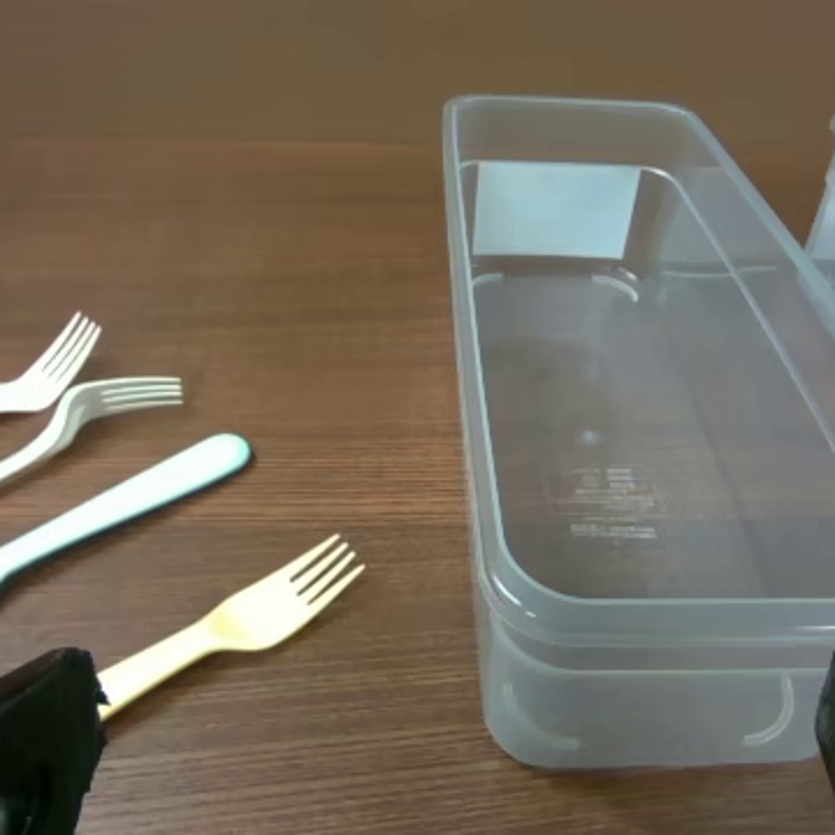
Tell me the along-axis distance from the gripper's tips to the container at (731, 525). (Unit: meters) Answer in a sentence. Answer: Along the tool axis, the container at (731, 525) sits beyond the tool tip by 0.19 meters.
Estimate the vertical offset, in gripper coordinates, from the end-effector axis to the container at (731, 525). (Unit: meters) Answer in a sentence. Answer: The gripper's vertical error to the container at (731, 525), expressed in its own frame, is 0.10 meters down.
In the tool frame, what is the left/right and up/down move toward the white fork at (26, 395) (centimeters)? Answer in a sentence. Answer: Aligning the claw with the white fork at (26, 395) in the gripper's own frame takes 20 centimeters to the left and 7 centimeters down.
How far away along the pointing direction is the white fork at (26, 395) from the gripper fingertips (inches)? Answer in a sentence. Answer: In the pointing direction, the distance still to close between the jaws and the white fork at (26, 395) is 9 inches.
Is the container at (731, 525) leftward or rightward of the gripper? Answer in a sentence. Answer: In this image, the container at (731, 525) sits on the gripper's right.
